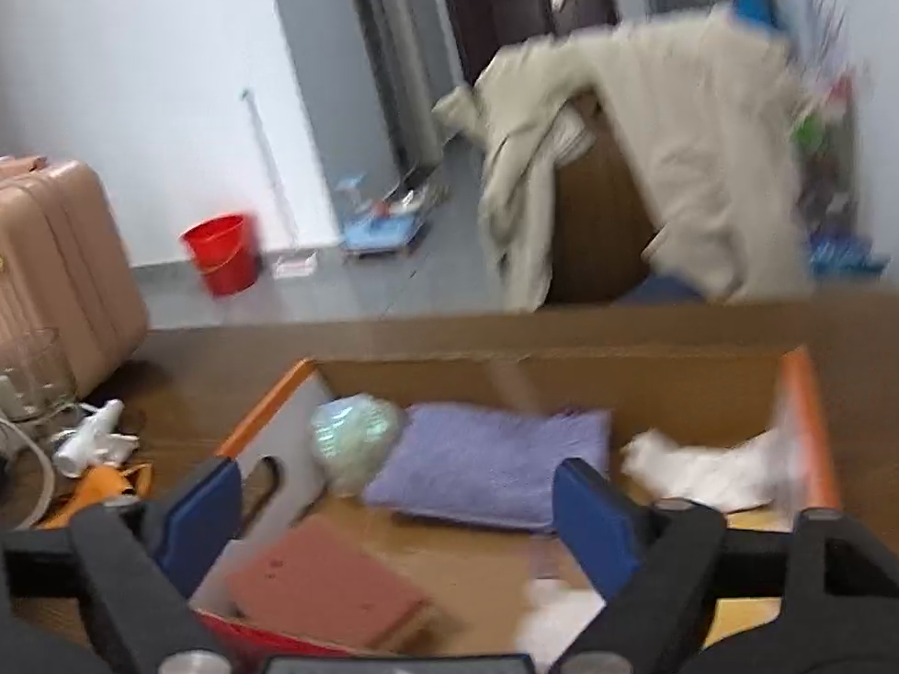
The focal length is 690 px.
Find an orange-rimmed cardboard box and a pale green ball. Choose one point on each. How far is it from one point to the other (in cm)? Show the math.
Orange-rimmed cardboard box: at (804, 417), depth ≈ 29.6 cm
Pale green ball: at (352, 430), depth ≈ 42.0 cm
Gap across the image ≈ 23.2 cm
Depth gap = 42.0 - 29.6 = 12.4 cm
Total distance = sqrt(gap across the image^2 + depth gap^2) = sqrt(23.2^2 + 12.4^2) = 26.3 cm
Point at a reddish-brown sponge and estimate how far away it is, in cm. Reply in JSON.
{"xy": [324, 592], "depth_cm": 32.2}
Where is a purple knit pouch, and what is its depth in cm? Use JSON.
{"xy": [494, 462], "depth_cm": 38.6}
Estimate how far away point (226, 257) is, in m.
2.914
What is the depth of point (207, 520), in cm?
10.9
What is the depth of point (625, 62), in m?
0.954
